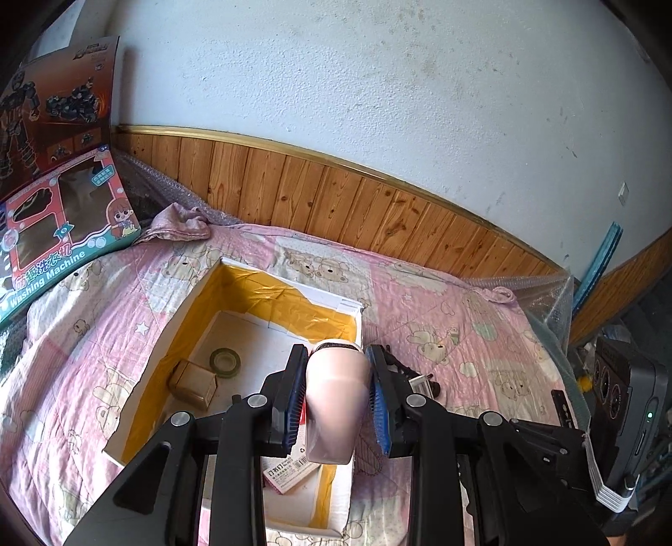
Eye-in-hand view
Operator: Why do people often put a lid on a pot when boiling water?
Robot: A lid traps heat, so the water comes to a boil faster.
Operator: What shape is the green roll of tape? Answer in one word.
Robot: Round
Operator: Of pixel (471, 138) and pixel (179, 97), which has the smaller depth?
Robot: Pixel (179, 97)
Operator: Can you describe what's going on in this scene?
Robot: A black two-fingered gripper is holding a pale pink rounded object above an open white box lined with yellow tape. The box sits on a pink cartoon-print quilt and has a few small items inside. Behind it are wood paneling and a white wall, with colorful toy packaging on the left.
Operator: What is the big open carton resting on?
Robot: It is resting on a pink patterned quilt with cartoon animals.
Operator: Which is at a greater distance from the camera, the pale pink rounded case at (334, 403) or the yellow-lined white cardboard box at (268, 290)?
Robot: The yellow-lined white cardboard box
